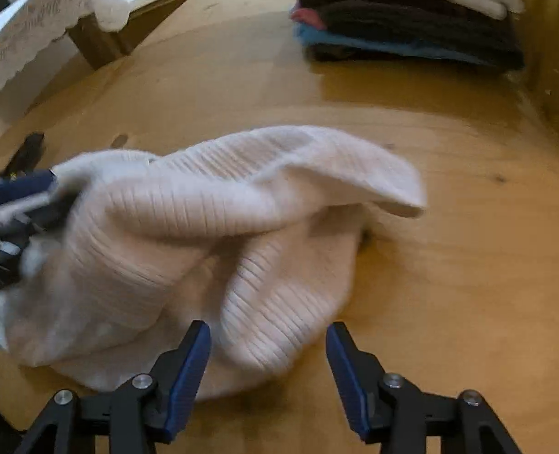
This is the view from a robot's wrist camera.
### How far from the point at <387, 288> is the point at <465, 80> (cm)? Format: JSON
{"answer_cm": 28.2}

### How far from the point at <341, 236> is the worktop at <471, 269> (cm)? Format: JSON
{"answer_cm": 9.3}

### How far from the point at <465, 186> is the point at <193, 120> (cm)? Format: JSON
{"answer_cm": 26.5}

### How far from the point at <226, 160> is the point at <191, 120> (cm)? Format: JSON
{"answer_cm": 16.6}

